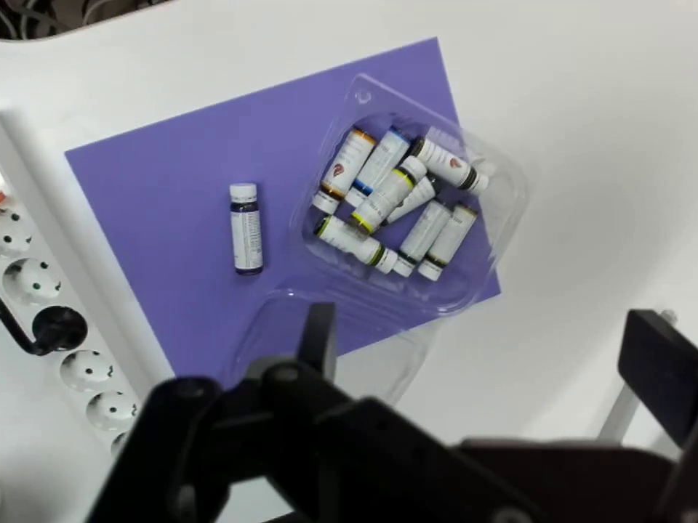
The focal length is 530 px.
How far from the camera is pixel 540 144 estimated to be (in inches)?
20.04

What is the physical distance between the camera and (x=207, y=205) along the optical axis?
1.542 feet

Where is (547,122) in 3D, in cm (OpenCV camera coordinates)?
(19.2, -13.4, 50.4)

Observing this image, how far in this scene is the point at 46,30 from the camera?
1.039m

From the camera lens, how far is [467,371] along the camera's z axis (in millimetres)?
567

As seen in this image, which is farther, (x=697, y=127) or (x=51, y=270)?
(x=697, y=127)

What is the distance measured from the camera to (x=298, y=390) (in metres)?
0.110

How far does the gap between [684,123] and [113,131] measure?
543 millimetres

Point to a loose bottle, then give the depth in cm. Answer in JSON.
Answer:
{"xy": [246, 229], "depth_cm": 45.6}

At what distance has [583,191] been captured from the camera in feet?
1.744

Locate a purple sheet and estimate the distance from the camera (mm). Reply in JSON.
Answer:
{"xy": [167, 188], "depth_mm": 461}

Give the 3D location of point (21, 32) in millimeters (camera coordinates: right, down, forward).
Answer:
(-601, -423, 1027)

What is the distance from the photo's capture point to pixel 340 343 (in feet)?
1.738

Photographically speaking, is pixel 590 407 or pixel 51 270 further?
pixel 590 407

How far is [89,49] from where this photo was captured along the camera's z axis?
1.396ft

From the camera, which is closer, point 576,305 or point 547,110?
point 547,110

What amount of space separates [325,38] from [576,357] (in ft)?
1.399

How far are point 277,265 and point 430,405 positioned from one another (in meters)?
0.228

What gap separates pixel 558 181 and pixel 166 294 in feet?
1.276

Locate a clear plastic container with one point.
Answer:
[515,196]
